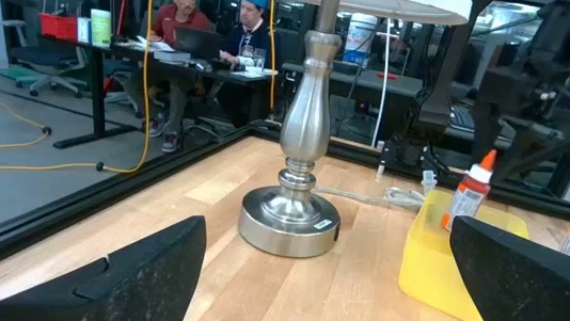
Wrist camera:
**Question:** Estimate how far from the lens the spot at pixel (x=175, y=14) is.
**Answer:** 272.5 centimeters.

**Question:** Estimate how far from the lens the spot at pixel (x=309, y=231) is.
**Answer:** 41.0 centimeters.

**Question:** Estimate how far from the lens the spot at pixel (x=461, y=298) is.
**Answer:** 34.0 centimeters.

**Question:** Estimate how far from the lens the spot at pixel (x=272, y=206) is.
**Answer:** 43.4 centimeters.

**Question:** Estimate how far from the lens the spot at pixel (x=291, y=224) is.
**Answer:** 41.6 centimeters.

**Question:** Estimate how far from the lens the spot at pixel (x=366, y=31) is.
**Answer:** 148.2 centimeters.

